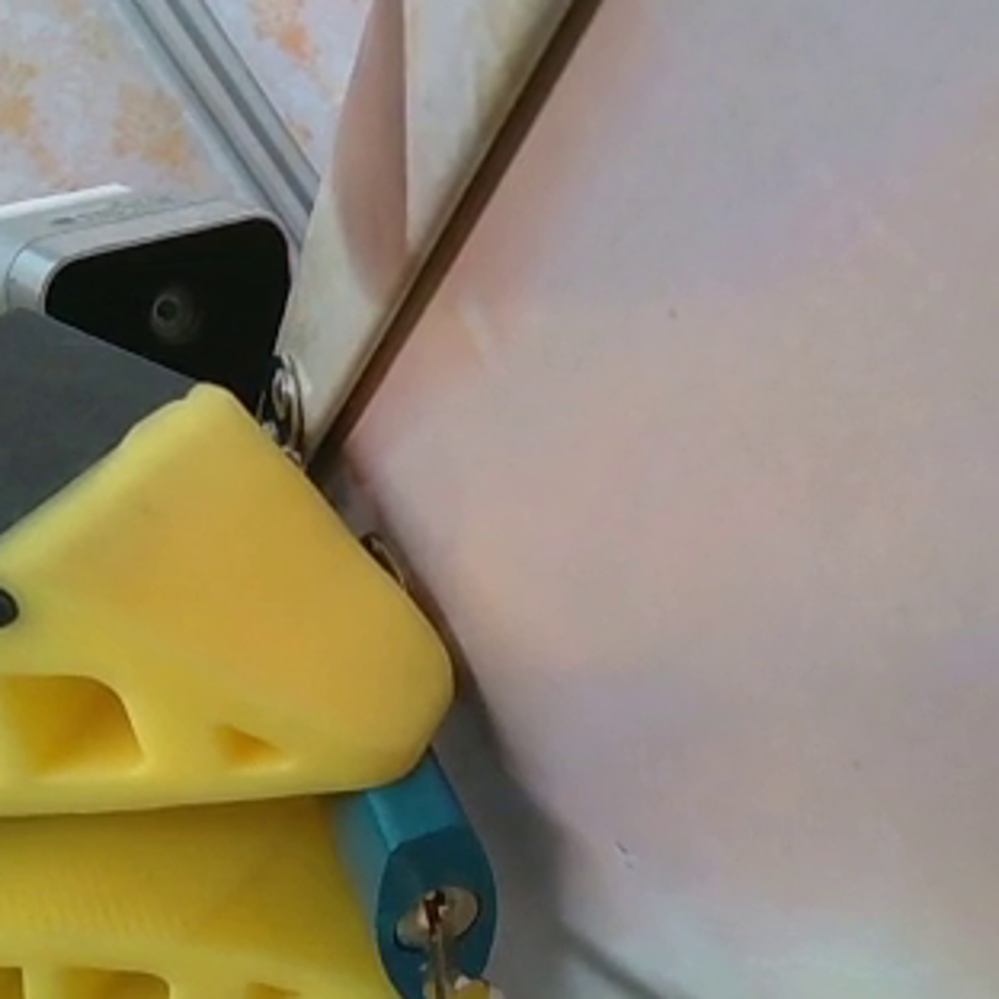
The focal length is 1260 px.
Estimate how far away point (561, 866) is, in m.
0.114
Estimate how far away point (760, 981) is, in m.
0.089
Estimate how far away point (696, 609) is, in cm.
7.6
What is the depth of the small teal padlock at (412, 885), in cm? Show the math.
Real size ~ 1.1 cm
Opposite edges: (364, 903), (487, 858)
Size in the image = sqrt((487 - 364)**2 + (903 - 858)**2) = 131 px
Distance = focal length * real size / size in the image = 1260 * 1.1 / 131 = 10.6 cm
